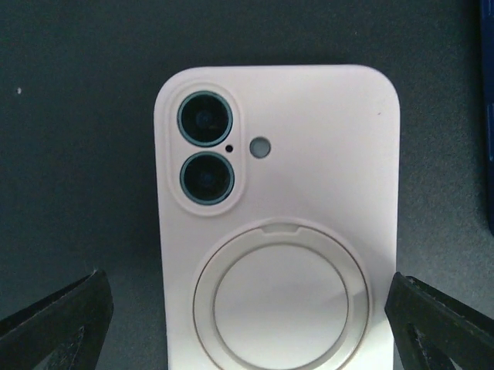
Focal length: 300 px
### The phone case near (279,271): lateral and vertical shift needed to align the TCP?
right by 0.9 centimeters / up by 0.6 centimeters

